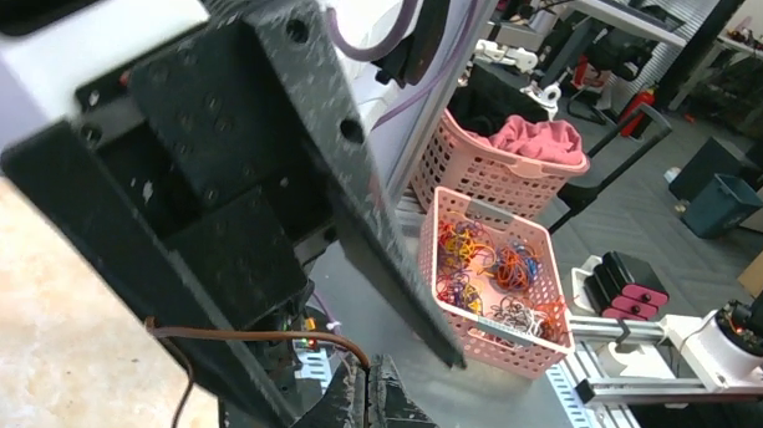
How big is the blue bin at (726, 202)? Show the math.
True size ≈ 47.5 cm
Edge pixels: (696, 233), (746, 183)
Size in the image = √((746 − 696)² + (233 − 183)²) = 71 px
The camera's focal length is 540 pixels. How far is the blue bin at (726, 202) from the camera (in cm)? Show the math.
Depth = focal length × true size / size in the image = 540 × 47.5 / 71 = 361.3 cm
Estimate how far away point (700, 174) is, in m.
3.886
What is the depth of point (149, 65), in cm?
15.0
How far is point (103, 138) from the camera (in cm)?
15.3
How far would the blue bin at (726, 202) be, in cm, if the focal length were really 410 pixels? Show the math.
Depth = focal length × true size / size in the image = 410 × 47.5 / 71 = 274.3 cm
